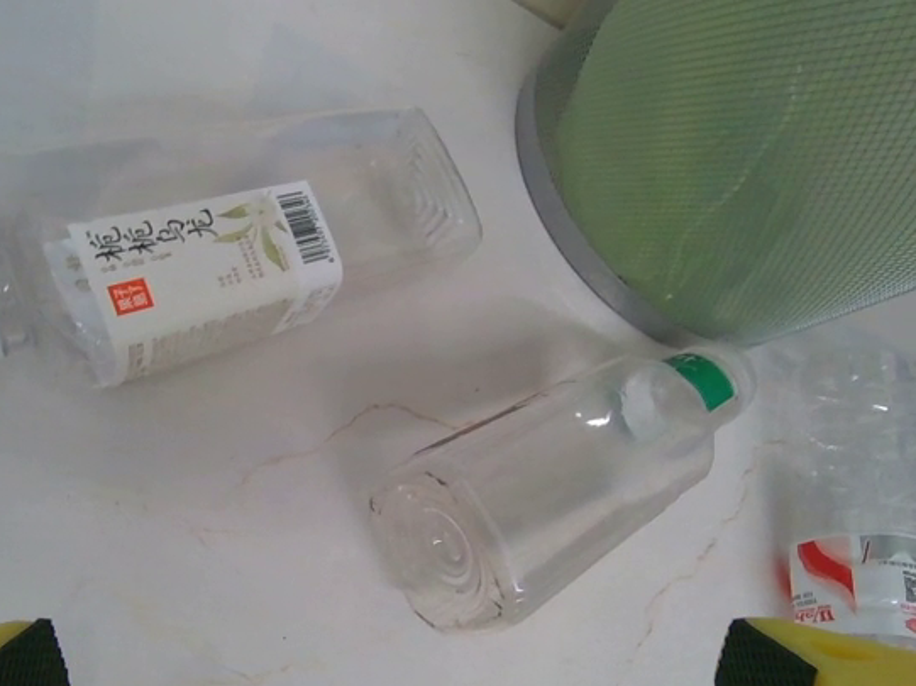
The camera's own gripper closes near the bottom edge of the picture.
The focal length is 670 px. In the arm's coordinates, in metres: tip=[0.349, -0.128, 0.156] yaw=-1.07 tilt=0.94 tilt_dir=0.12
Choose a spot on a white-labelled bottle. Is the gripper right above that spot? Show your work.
White-labelled bottle: at (171, 280)
Going straight down, the gripper lands at: (185, 671)
Gap right in the picture ~ -0.025 m
Gap up in the picture ~ 0.107 m
Picture right, in the arm's axes = (cos(yaw), sin(yaw)) = (cos(-1.07), sin(-1.07)) = (0.480, -0.877)
Picture up, in the arm's axes = (-sin(yaw), cos(yaw)) = (0.877, 0.480)
Move = gap right * picture right + gap up * picture up = -0.025 * (0.480, -0.877) + 0.107 * (0.877, 0.480) = (0.082, 0.073) m
New position = tip + move = (0.349, -0.128) + (0.082, 0.073) = (0.431, -0.055) m
Distance to move = sqrt(0.082**2 + 0.073**2) = 0.110 m
Lined up (within 0.02 m)? 0.110 >= 0.02, so no
